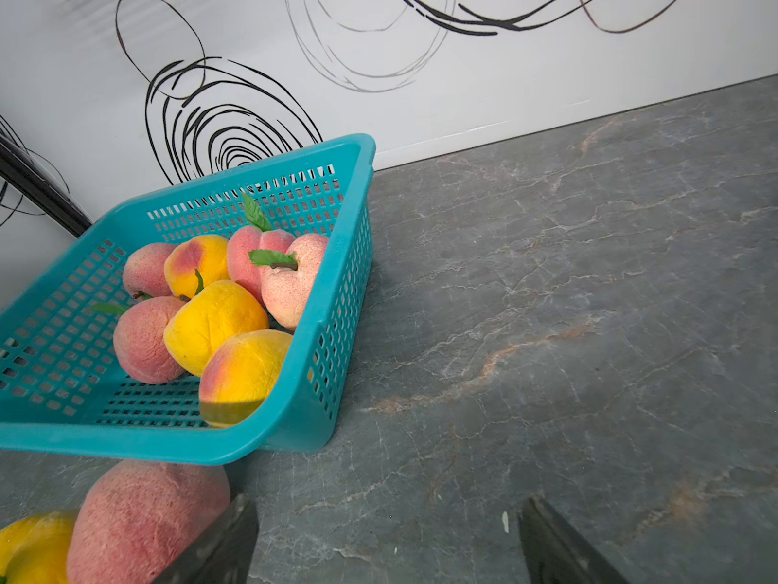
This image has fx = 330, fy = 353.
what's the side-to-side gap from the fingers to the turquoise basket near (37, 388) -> 335 mm left
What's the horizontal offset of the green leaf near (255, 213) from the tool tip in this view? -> 134 mm left
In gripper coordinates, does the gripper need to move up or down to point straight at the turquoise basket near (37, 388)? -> down
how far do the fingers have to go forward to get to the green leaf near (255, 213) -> ~253 mm
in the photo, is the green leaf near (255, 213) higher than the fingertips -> yes
